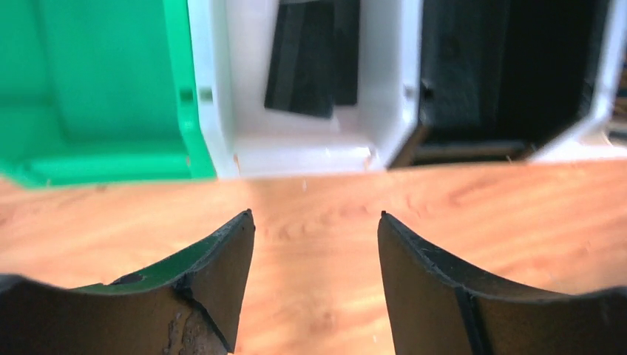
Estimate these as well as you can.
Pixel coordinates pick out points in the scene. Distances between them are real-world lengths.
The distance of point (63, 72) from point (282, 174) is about 17cm.
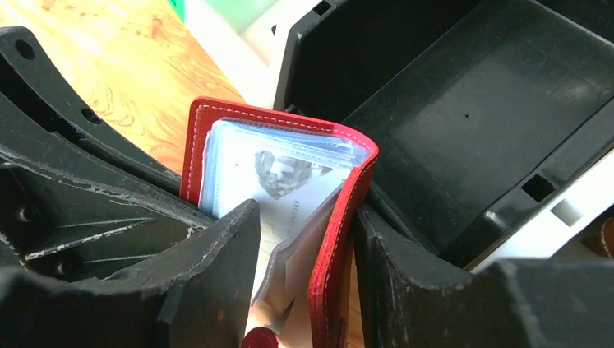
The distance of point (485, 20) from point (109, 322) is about 24cm.
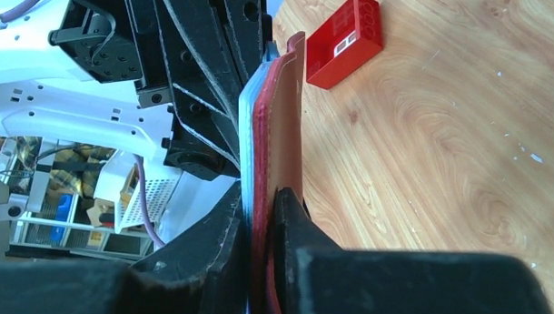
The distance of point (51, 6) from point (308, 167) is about 31cm.
